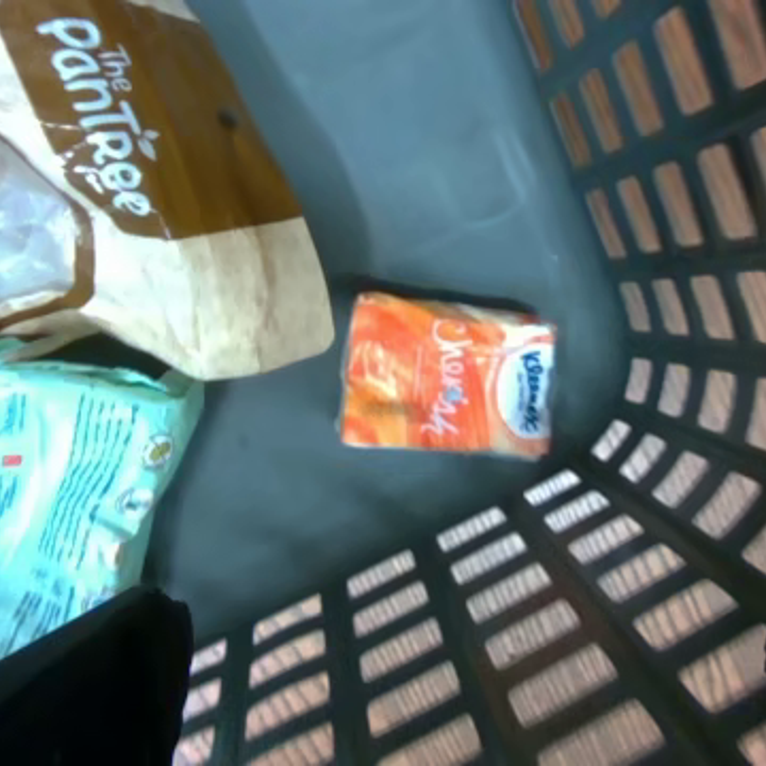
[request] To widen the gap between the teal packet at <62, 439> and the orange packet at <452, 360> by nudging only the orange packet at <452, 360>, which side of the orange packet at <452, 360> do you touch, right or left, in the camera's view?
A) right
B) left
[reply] B) left
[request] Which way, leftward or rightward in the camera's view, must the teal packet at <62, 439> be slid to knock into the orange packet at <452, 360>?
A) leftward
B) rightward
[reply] B) rightward
